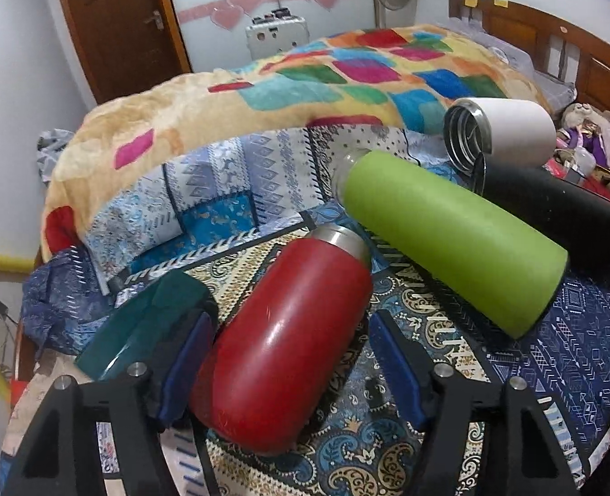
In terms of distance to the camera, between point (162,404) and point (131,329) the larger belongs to point (131,329).
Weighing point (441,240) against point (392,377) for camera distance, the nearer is point (392,377).
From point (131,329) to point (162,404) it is 75 mm.
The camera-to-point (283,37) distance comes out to 1236 mm.
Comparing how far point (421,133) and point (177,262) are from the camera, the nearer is point (177,262).
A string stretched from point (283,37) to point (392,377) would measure 1689 mm.
